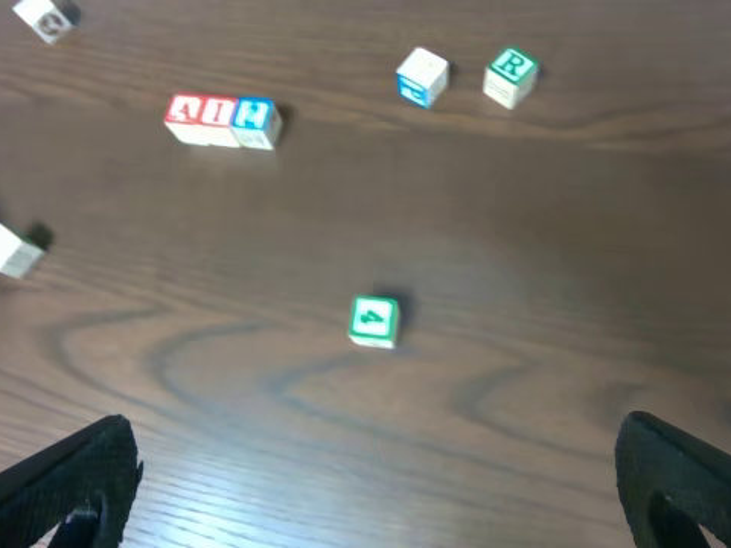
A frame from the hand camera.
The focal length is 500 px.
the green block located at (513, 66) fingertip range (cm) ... 37
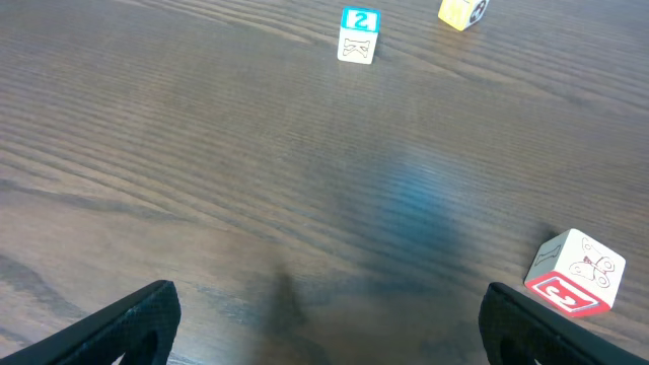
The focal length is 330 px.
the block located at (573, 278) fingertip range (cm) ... 14
